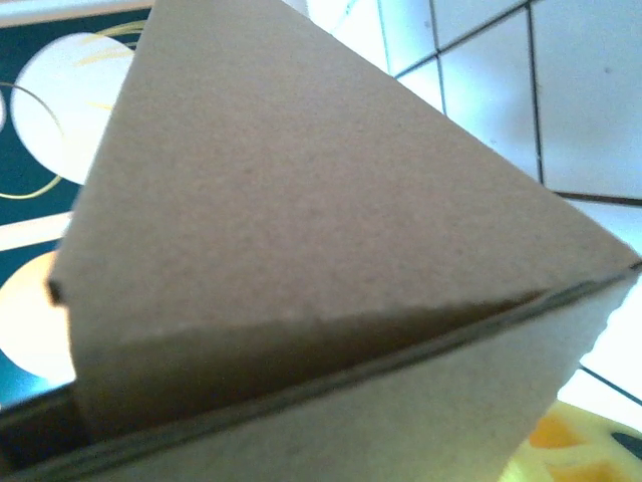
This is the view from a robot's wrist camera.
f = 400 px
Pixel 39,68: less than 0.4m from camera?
No.
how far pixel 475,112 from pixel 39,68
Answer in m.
Approx. 0.721m.
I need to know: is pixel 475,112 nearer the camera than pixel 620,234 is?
No.
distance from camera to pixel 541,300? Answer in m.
Approx. 0.050m.
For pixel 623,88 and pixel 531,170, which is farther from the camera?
Pixel 531,170.
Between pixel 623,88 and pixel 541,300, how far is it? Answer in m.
Approx. 0.167m.
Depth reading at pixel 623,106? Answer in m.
Approx. 0.165m.
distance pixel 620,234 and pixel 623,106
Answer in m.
Approx. 0.057m.
